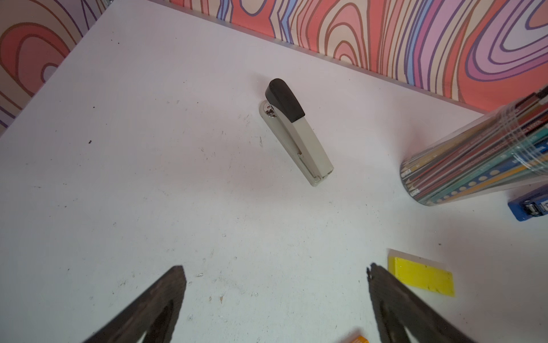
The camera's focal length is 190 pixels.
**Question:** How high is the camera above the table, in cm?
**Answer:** approximately 25.6 centimetres

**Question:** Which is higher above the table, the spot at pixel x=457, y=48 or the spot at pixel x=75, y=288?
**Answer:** the spot at pixel x=457, y=48

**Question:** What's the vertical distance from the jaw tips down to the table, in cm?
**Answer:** approximately 15.1 centimetres

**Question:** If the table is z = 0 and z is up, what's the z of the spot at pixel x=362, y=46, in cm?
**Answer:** approximately 2.3 centimetres

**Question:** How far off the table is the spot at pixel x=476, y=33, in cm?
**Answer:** approximately 9.7 centimetres

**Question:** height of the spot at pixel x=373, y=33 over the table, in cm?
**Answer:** approximately 4.8 centimetres

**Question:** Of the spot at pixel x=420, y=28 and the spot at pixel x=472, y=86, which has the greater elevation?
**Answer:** the spot at pixel x=420, y=28

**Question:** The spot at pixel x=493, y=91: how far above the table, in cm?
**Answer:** approximately 2.5 centimetres

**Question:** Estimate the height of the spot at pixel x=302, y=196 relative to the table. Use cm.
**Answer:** approximately 0.0 centimetres

